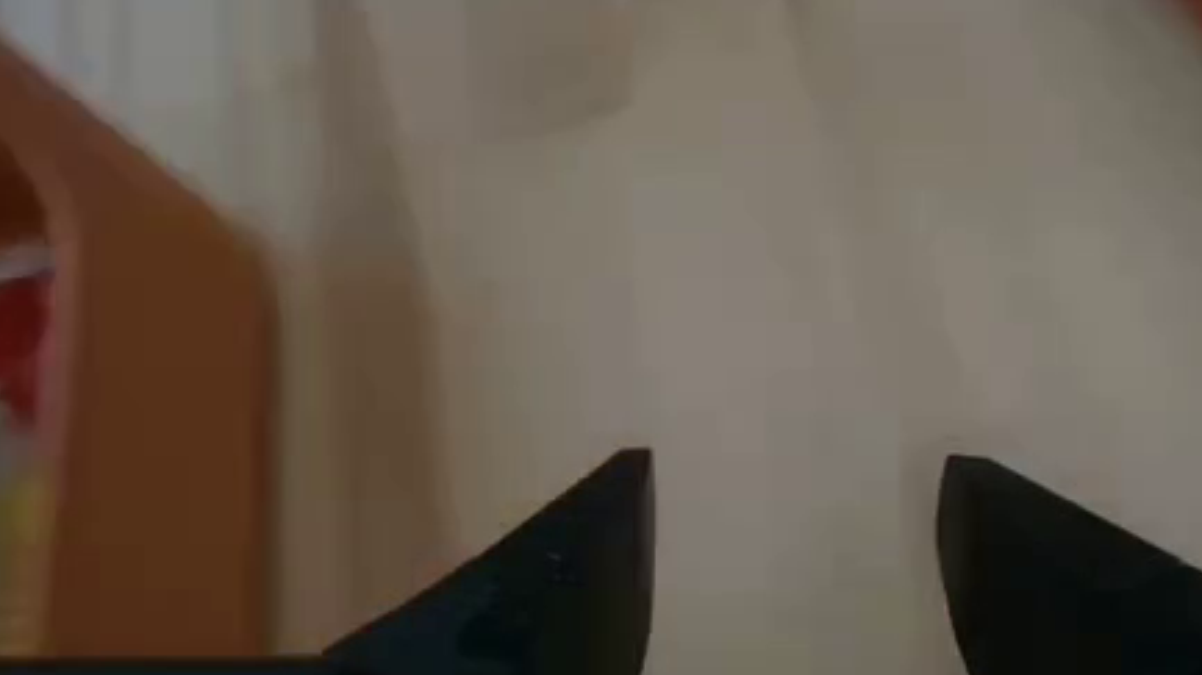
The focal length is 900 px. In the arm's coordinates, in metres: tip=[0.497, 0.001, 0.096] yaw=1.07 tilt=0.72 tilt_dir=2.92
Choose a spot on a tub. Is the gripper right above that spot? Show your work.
Tub: at (142, 362)
Going straight down, the gripper lands at: (878, 568)
Offset right in the picture ≈ -0.140 m
Offset up in the picture ≈ 0.037 m
Picture right, in the arm's axes = (cos(yaw), sin(yaw)) = (cos(1.07), sin(1.07)) = (0.480, 0.877)
Picture up, in the arm's axes = (-sin(yaw), cos(yaw)) = (-0.877, 0.480)
Move = offset right × picture right + offset up × picture up = -0.140 × (0.480, 0.877) + 0.037 × (-0.877, 0.480) = (-0.100, -0.105) m
Target = tip + move = (0.497, 0.001) + (-0.100, -0.105) = (0.397, -0.104) m
Distance to move = √((-0.100)² + (-0.105)²) = 0.145 m
Lined up (within 0.02 m)? 0.145 ≥ 0.02, so no
